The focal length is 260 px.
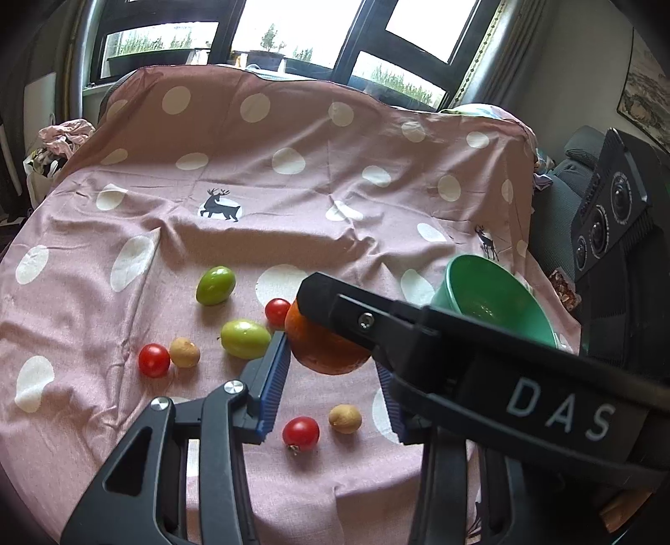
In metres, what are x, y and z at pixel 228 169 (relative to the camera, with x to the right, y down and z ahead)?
(-0.198, -0.193, 0.418)

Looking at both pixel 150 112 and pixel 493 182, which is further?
pixel 493 182

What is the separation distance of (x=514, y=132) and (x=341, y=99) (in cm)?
51.1

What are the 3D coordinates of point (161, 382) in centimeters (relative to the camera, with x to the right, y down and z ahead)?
(-14.8, 9.1, 16.7)

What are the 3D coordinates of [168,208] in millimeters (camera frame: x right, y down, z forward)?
(-219, -87, 277)

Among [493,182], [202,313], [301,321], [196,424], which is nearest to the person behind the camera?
[196,424]

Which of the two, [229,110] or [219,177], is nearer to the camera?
[219,177]

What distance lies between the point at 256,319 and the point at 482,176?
63.8cm

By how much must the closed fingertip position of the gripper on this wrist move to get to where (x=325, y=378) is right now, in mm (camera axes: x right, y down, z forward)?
(-10, 61, 94)

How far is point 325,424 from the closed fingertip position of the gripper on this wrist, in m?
0.110

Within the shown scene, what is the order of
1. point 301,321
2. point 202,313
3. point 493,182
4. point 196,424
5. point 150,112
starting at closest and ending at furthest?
point 196,424, point 301,321, point 202,313, point 150,112, point 493,182

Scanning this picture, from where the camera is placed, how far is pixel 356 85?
106.4 centimetres

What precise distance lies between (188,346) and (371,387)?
16.8 cm

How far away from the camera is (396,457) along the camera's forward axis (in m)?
0.170

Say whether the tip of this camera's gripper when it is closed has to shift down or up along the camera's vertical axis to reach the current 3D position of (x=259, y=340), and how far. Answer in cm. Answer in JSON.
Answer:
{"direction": "down", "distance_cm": 2.0}

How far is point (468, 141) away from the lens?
0.577m

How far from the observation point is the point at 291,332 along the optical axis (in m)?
0.105

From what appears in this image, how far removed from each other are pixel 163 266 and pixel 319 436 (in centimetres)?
23.4

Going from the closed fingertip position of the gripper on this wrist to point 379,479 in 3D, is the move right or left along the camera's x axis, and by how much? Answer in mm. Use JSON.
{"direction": "right", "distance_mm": 31}

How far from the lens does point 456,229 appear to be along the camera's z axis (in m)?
0.553

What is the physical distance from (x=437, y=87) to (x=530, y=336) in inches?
57.44

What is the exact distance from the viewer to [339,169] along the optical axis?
1.644 ft

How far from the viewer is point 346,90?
51.7cm

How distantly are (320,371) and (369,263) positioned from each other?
0.223m

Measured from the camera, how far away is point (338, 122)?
20.37 inches

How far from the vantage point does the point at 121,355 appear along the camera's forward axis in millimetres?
142

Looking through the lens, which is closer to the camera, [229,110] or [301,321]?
[301,321]
